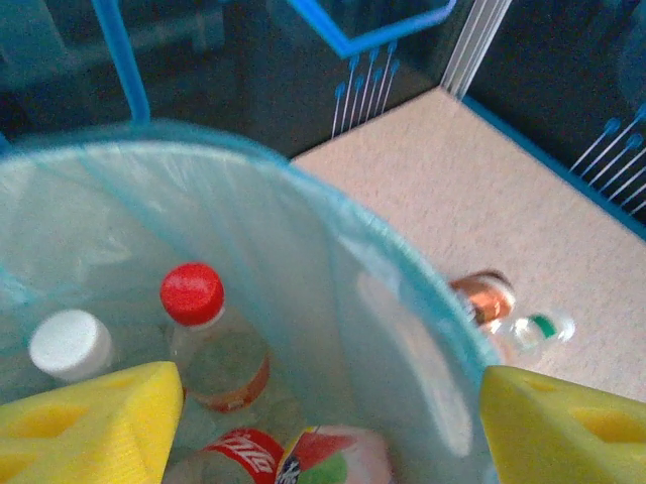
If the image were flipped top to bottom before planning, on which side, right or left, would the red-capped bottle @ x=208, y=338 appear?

left

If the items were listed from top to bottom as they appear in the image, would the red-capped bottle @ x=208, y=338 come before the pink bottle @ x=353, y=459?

yes

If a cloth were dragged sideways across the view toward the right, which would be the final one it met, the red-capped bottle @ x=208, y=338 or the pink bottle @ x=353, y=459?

the pink bottle

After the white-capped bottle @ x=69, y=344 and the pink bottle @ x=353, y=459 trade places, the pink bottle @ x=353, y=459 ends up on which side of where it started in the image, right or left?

left

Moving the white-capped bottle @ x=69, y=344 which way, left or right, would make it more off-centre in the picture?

left

